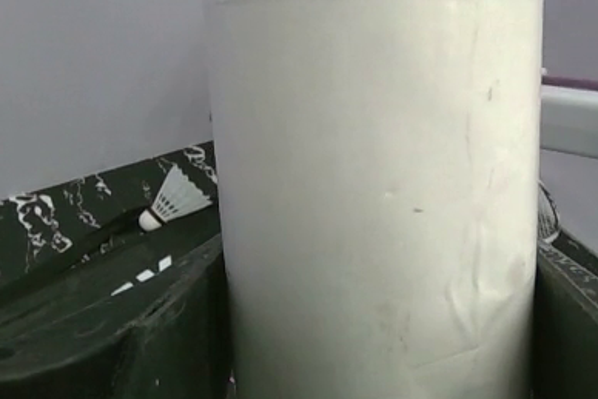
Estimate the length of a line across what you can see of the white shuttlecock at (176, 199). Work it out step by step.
Real size ≈ 8.2 cm
Endpoints: (146, 230), (193, 183)
Apparent size = √((193 - 146)² + (230 - 183)²) = 66 px
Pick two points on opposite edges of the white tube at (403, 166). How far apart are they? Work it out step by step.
Real size ≈ 5.8 cm
Endpoints: (218, 166), (537, 166)
Apparent size = 537 - 218 = 319 px
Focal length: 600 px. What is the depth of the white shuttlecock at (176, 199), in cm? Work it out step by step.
Depth = focal length · real size / apparent size = 600 · 8.2 / 66 = 74.5 cm
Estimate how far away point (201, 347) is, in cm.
11.4
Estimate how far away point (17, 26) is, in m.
0.592
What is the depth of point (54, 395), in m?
0.065
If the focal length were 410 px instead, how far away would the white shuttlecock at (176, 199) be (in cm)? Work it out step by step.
Depth = focal length · real size / apparent size = 410 · 8.2 / 66 = 50.9 cm
